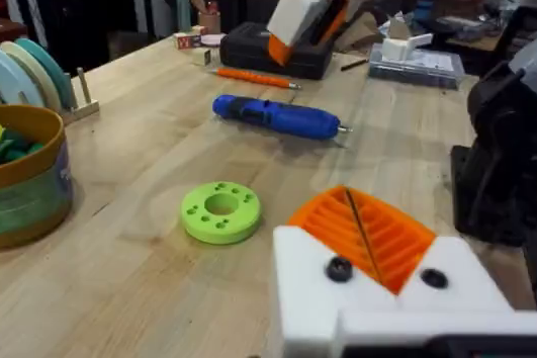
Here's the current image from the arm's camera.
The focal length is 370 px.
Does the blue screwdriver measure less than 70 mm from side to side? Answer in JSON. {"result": true}
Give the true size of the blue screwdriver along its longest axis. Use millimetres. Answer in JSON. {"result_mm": 226}
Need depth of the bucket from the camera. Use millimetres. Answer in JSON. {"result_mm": 328}
